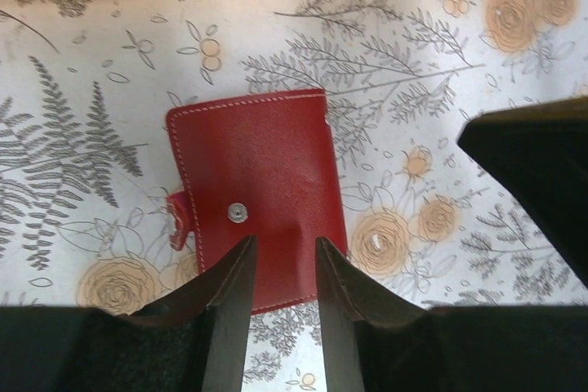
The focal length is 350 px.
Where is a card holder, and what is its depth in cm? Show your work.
Pixel: (258, 162)
Edges: (239, 96), (269, 310)
Size in the image = √((269 − 239)² + (310 − 96)²) = 216 px
Actual size ≈ 10.6 cm
Distance from the camera = focal length × actual size ÷ size in the image = 350 × 10.6 ÷ 216 = 17.2 cm
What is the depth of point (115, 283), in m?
0.17
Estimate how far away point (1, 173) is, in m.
0.16
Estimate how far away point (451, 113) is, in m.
0.22
